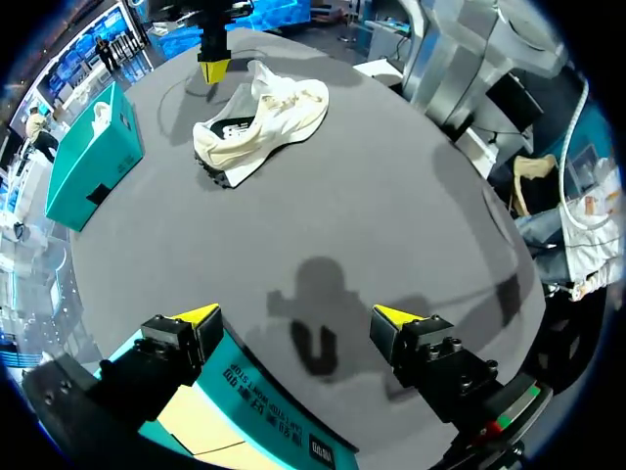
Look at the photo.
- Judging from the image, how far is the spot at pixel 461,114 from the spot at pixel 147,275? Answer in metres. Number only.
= 1.076
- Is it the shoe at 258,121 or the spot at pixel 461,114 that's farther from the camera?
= spot at pixel 461,114
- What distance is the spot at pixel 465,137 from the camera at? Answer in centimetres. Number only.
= 66.4
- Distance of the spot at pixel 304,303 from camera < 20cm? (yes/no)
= no
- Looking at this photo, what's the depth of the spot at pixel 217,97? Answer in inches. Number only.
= 15.9
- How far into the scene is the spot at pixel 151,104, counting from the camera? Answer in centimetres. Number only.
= 42.1
